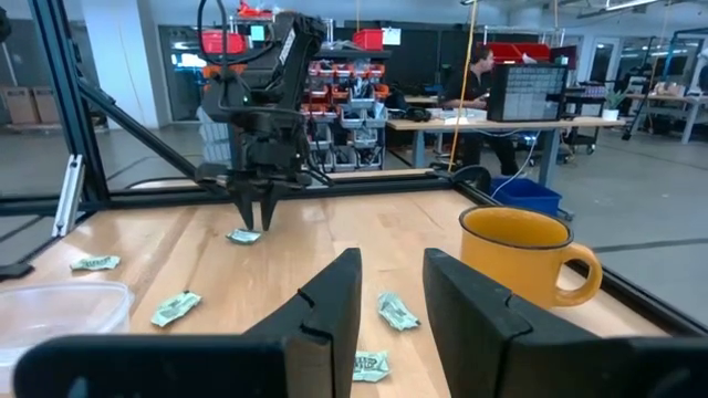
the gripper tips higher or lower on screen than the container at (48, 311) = higher
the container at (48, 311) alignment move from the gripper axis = left: 33.3 centimeters and down: 18.2 centimeters
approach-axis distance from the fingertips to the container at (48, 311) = 21.0 centimeters
